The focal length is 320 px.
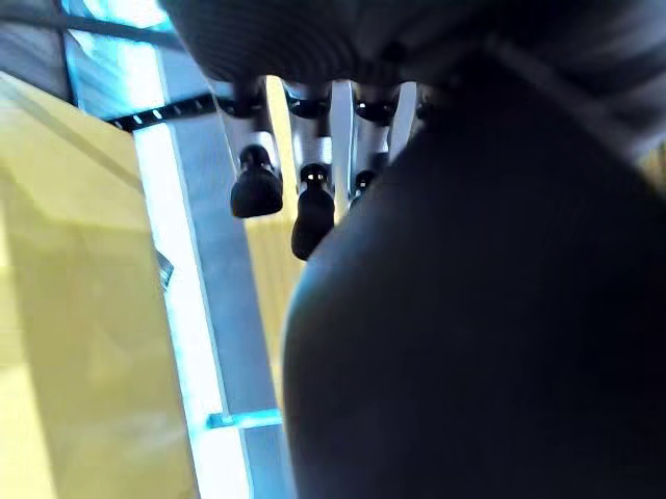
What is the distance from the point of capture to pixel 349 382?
59 millimetres

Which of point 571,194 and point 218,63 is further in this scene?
point 218,63

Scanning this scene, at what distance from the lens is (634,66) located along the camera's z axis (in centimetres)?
4.8

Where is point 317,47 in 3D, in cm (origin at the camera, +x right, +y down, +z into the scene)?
(-0.4, -4.1, 6.1)

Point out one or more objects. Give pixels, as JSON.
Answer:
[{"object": "bright light strip", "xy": [189, 301]}]

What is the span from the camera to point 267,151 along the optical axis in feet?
0.381

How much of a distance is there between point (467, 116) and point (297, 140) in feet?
0.262

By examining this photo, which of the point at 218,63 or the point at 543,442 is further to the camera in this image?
the point at 218,63

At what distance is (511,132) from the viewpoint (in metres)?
0.050

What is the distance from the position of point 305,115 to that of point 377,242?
0.247 feet

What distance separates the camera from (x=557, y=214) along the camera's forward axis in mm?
46

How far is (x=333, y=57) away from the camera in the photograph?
6.3 centimetres

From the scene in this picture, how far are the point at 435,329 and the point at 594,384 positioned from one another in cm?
2.1

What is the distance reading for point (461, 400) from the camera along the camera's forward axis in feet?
0.161

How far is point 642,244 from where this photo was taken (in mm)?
40

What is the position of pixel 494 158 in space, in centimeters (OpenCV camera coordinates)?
(2.4, -1.7, 5.1)

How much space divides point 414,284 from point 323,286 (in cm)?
2.0

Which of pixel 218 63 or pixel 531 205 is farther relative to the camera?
pixel 218 63
